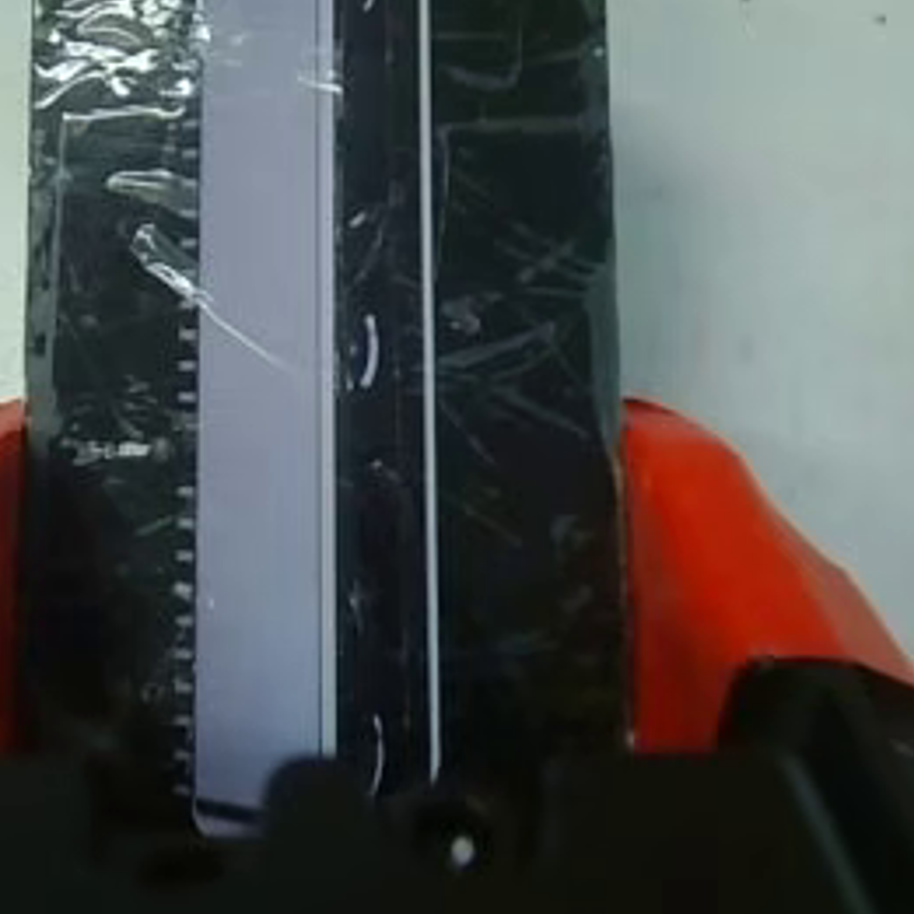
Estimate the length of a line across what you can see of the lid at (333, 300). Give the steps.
Physical size: about 6.1 cm
Endpoints: (29, 311), (610, 290)
Size in the image = sqrt((610 - 29)^2 + (311 - 290)^2) = 581 px
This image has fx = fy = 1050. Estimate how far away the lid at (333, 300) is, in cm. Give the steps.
Depth = focal length * physical size / size in the image = 1050 * 6.1 / 581 = 11.0 cm
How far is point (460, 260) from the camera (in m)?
0.11
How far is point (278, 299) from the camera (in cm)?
10.9
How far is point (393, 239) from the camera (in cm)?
10.8
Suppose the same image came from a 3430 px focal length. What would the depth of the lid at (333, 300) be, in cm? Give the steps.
Depth = focal length * physical size / size in the image = 3430 * 6.1 / 581 = 36.0 cm
